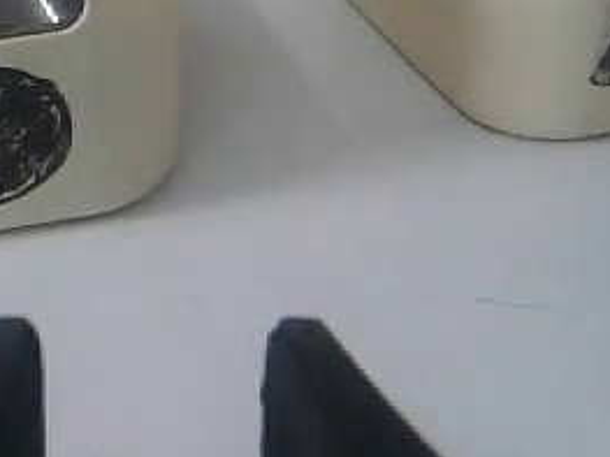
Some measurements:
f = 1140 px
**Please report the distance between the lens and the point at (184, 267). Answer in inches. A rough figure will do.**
The camera is 18in from the point at (184, 267).

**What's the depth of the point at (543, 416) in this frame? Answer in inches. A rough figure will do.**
16in from the camera.

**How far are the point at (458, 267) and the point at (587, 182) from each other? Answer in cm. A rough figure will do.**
That's roughly 9cm.

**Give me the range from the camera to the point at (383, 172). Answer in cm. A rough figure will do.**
That's 51cm.

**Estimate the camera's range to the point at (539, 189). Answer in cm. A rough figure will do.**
Roughly 50cm from the viewpoint.

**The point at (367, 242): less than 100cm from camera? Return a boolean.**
true

